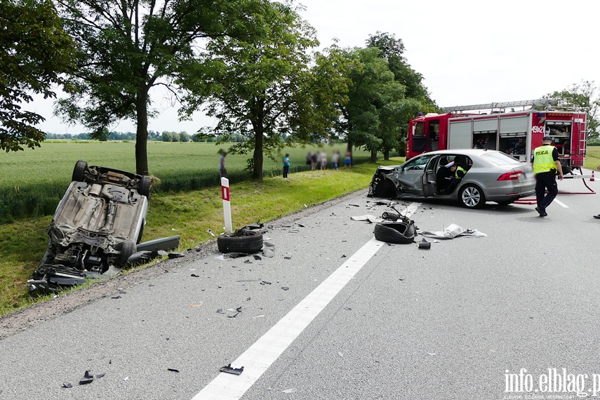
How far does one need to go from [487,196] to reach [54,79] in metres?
9.97

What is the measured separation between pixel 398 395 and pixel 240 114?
54.6 feet

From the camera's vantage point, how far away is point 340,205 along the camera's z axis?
12868 millimetres

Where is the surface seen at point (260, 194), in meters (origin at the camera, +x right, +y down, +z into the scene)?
(-1.35, -0.18, 15.55)

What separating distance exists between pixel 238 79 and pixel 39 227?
7144mm

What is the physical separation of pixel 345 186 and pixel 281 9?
753 cm

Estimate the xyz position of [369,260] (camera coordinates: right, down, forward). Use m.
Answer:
(0.95, 0.83, 6.17)

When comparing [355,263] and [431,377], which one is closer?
[431,377]

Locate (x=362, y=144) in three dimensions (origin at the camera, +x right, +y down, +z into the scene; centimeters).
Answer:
(428, -383, 3098)

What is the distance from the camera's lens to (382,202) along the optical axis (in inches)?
501

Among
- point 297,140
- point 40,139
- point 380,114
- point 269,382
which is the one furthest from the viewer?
point 380,114

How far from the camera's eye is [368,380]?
287 centimetres

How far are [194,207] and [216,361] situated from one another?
10.2m

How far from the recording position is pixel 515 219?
31.8ft

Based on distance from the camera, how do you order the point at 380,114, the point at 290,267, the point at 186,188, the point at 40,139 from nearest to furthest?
the point at 290,267
the point at 40,139
the point at 186,188
the point at 380,114

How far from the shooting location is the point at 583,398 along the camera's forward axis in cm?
266

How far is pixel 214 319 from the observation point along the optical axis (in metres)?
3.98

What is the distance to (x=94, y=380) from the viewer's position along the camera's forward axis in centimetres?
289

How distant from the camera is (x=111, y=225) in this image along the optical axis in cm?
771

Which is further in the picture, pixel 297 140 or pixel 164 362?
pixel 297 140

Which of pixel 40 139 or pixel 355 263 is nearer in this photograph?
pixel 355 263

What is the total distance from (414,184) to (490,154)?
6.81 ft

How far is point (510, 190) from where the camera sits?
10.7m
